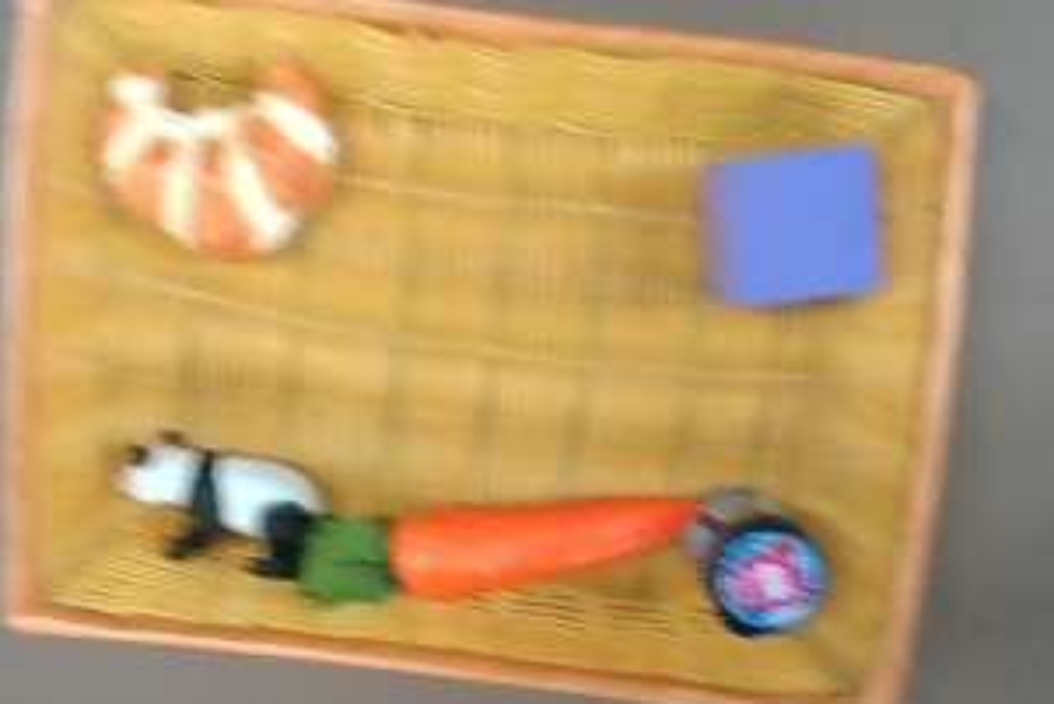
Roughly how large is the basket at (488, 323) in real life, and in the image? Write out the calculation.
Physical size: about 40.0 cm
Edges: (6, 290), (952, 400)
Size in the image = sqrt((952 - 6)^2 + (400 - 290)^2) = 952 px
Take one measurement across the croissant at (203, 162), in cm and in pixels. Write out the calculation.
Physical size: about 10.1 cm
Edges: (103, 170), (337, 152)
Size in the image = sqrt((337 - 103)^2 + (170 - 152)^2) = 235 px
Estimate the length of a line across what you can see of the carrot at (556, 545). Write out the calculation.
Physical size: about 13.0 cm
Edges: (389, 555), (672, 539)
Size in the image = sqrt((672 - 389)^2 + (555 - 539)^2) = 283 px
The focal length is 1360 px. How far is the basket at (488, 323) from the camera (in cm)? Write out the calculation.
Distance from the camera = focal length * physical size / size in the image = 1360 * 40.0 / 952 = 57.1 cm
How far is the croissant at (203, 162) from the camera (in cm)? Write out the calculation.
Distance from the camera = focal length * physical size / size in the image = 1360 * 10.1 / 235 = 58.5 cm
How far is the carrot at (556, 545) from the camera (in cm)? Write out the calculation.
Distance from the camera = focal length * physical size / size in the image = 1360 * 13.0 / 283 = 62.5 cm
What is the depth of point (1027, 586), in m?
0.652
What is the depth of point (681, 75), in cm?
56.6
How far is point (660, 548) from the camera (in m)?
0.638
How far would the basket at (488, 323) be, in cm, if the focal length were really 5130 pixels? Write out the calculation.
Distance from the camera = focal length * physical size / size in the image = 5130 * 40.0 / 952 = 215.5 cm
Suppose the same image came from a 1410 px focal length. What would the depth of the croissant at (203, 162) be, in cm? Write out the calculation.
Distance from the camera = focal length * physical size / size in the image = 1410 * 10.1 / 235 = 60.6 cm
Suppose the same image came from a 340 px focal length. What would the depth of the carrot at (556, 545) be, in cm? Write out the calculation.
Distance from the camera = focal length * physical size / size in the image = 340 * 13.0 / 283 = 15.6 cm
